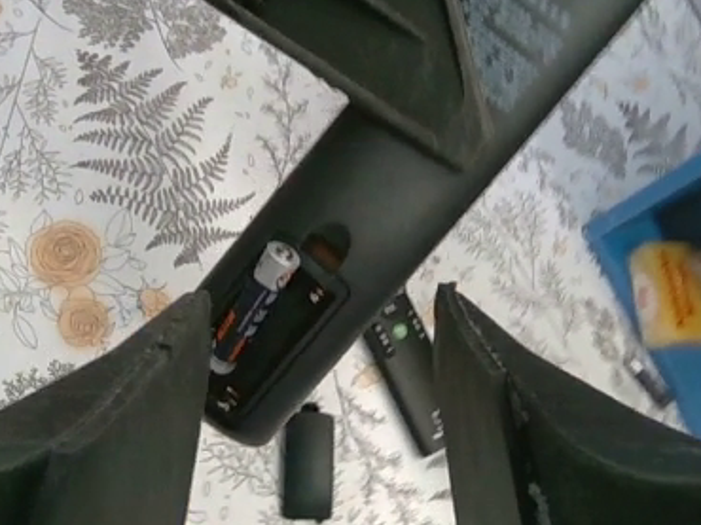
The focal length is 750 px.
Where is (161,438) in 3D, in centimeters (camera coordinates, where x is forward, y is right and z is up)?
(10.2, -2.6, -2.4)

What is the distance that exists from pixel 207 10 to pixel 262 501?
32.0cm

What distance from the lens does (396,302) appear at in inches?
18.06

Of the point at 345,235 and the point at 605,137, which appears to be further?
the point at 605,137

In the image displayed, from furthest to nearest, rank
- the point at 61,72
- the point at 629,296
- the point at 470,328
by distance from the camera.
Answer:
the point at 629,296, the point at 61,72, the point at 470,328

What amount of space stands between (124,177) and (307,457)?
19.5 cm

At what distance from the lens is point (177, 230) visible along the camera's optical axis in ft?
1.449

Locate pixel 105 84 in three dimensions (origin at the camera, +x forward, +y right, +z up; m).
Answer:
(0.456, -0.154, 0.112)

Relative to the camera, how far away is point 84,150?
1.436 feet

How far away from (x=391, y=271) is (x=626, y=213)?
34.7 cm

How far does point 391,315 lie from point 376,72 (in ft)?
0.892

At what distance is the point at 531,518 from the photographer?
7.8 centimetres

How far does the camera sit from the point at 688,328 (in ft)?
1.632

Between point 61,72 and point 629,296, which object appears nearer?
point 61,72

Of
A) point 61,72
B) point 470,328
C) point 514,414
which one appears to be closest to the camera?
point 514,414

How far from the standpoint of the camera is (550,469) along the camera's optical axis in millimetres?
72

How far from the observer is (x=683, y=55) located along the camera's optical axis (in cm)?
65.8

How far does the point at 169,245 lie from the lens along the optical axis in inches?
17.19

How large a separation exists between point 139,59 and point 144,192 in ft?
0.311

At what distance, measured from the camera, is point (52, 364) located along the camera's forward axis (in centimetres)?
39.3

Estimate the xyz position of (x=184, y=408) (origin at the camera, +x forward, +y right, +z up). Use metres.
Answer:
(0.118, -0.026, -0.023)

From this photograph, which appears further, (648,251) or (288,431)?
(648,251)

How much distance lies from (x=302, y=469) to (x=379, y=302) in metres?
0.224
